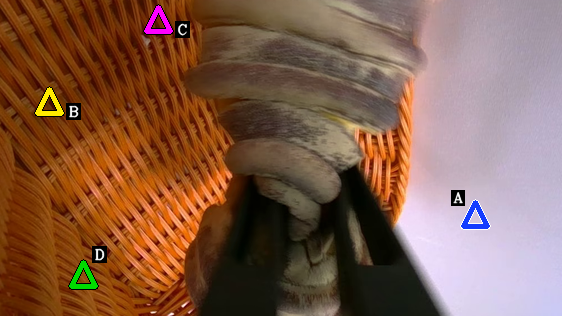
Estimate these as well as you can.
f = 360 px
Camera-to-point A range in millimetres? 242
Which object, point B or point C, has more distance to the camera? point C
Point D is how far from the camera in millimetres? 131
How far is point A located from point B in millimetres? 249
